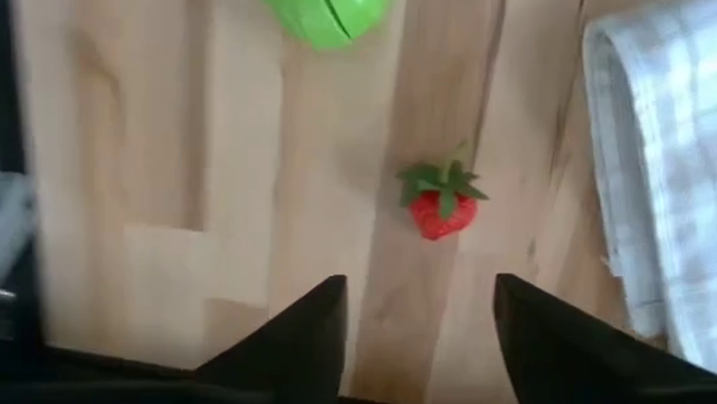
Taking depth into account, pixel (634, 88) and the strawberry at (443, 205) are 87 mm apart.
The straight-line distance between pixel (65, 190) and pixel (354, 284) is 162 mm.
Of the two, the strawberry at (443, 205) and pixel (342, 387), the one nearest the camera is the strawberry at (443, 205).
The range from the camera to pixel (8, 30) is 222 mm.
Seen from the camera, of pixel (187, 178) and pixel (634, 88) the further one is pixel (187, 178).
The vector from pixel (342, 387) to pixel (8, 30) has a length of 250 mm.
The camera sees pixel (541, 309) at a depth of 81 mm.
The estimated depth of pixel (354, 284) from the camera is 236 mm.
